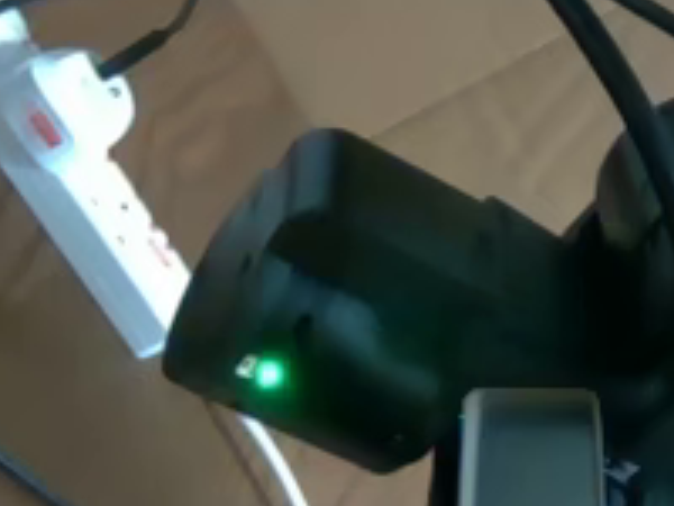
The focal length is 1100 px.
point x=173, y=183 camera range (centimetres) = 72.0
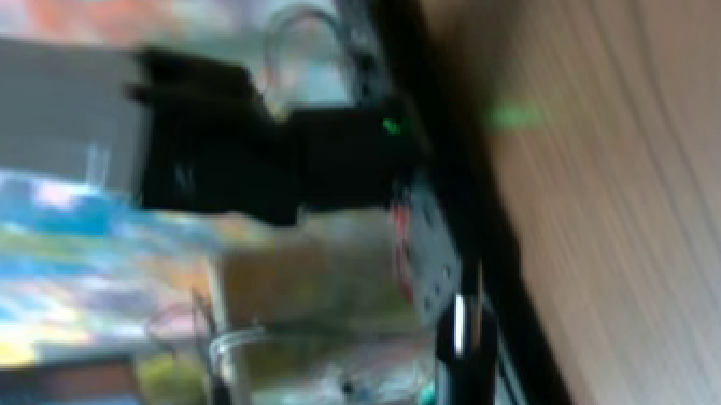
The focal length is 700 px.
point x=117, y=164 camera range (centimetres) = 32.8
